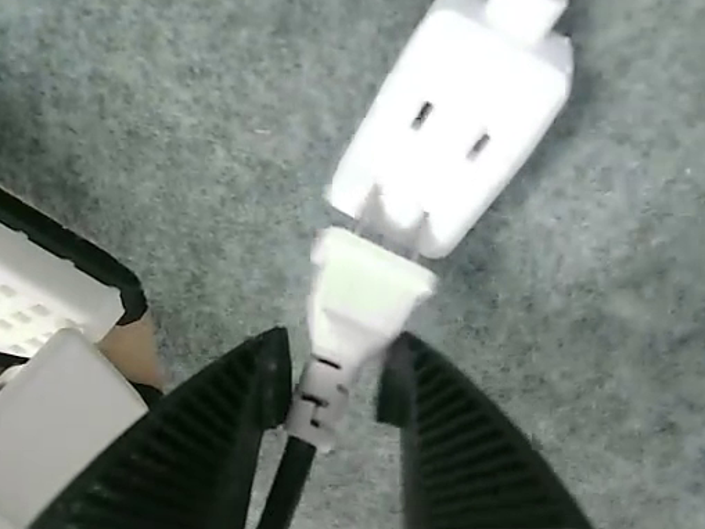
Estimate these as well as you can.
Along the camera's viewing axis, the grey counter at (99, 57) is 0.148 meters out.
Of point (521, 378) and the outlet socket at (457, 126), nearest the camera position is the outlet socket at (457, 126).
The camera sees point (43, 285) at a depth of 0.179 meters.
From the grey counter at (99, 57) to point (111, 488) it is 0.106 meters.
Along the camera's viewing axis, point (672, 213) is 0.135 meters out.
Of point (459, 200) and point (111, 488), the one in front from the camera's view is point (111, 488).
